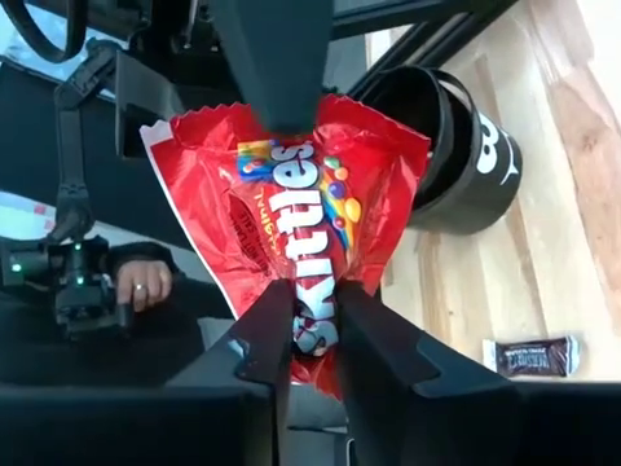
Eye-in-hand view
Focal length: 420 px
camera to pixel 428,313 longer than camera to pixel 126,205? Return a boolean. false
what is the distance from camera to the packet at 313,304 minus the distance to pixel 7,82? roughly -69.1 inches
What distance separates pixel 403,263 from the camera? roughly 19.3 inches
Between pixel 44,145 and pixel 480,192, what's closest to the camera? pixel 480,192
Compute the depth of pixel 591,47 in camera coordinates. roughly 13.9 inches
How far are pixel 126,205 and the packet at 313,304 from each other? roughly 89.3 inches
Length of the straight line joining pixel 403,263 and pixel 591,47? roughly 10.3 inches
